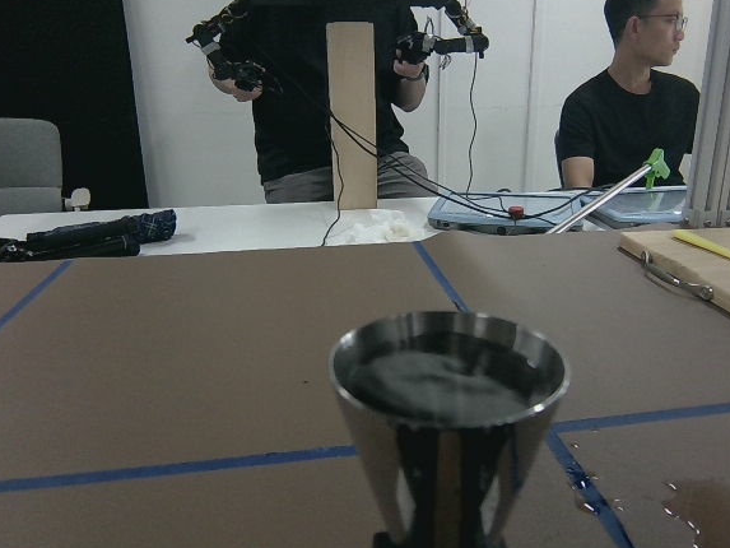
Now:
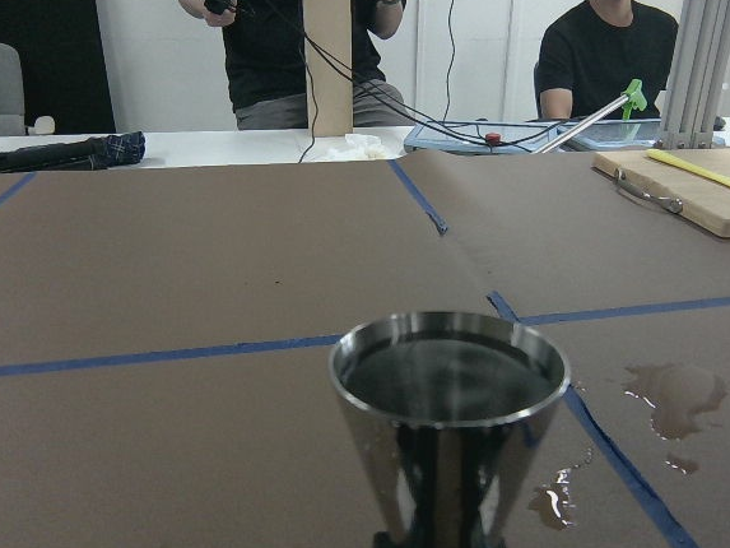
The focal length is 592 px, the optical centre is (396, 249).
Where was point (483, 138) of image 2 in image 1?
[506, 211]
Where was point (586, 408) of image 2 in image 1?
[625, 532]
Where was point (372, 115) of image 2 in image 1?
[396, 186]
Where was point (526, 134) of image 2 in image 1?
[550, 206]
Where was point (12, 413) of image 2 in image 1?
[42, 533]
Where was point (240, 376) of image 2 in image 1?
[268, 492]
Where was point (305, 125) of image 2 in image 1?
[330, 198]
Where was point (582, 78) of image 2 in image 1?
[604, 146]
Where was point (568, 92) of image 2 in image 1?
[590, 160]
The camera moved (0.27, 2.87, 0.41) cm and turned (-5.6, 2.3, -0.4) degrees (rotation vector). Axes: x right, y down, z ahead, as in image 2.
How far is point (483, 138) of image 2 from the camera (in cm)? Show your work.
In image 1: (506, 211)
Lens distortion: small
Corrected for the turn = (506, 211) rotated by (5.6, -2.3, 0.4) degrees = (483, 153)
Parallax in y = 153 - 138 = 15 px
Pixels from centre = 153 - 249 = -96 px
Depth = (focal length * move down - pixels from centre * move ahead) / parallax = (592 * 2.87 - (-96) * 0.41) / 15 = (1699.04 - (-39.36)) / 15 = 1738.4 / 15 = 115.9 cm
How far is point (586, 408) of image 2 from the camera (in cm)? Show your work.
In image 1: (625, 532)
Lens distortion: small
Corrected for the turn = (625, 532) rotated by (5.6, -2.3, 0.4) degrees = (588, 462)
Parallax in y = 462 - 408 = 54 px
Pixels from centre = 462 - 249 = 213 px
Depth = (focal length * move down - pixels from centre * move ahead) / parallax = (592 * 2.87 - 213 * 0.41) / 54 = (1699.04 - 87.33) / 54 = 1611.71 / 54 = 29.8 cm
